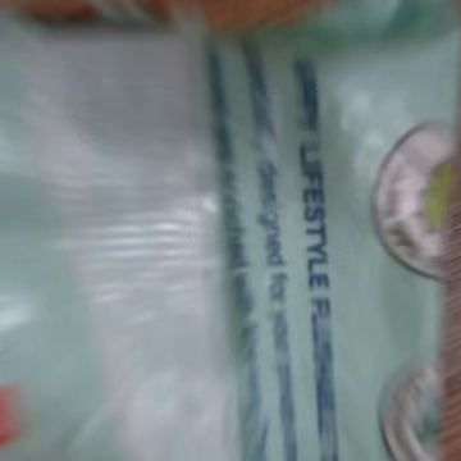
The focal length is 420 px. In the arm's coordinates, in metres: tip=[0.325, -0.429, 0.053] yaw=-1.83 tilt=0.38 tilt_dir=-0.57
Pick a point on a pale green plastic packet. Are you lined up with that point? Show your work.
Pale green plastic packet: at (336, 109)
Where the gripper would land: (245, 310)
Error right in the picture ≈ 0.031 m
Error up in the picture ≈ 0.071 m
Picture right, in the arm's axes = (cos(yaw), sin(yaw)) = (cos(-1.83), sin(-1.83)) = (-0.256, -0.967)
Picture up, in the arm's axes = (-sin(yaw), cos(yaw)) = (0.967, -0.256)
Move = error right * picture right + error up * picture up = 0.031 * (-0.256, -0.967) + 0.071 * (0.967, -0.256) = (0.061, -0.048) m
New position = tip + move = (0.325, -0.429) + (0.061, -0.048) = (0.386, -0.477) m
Distance to move = sqrt(0.061^2 + (-0.048)^2) = 0.078 m
Lined up (within 0.02 m)? 0.078 >= 0.02, so no
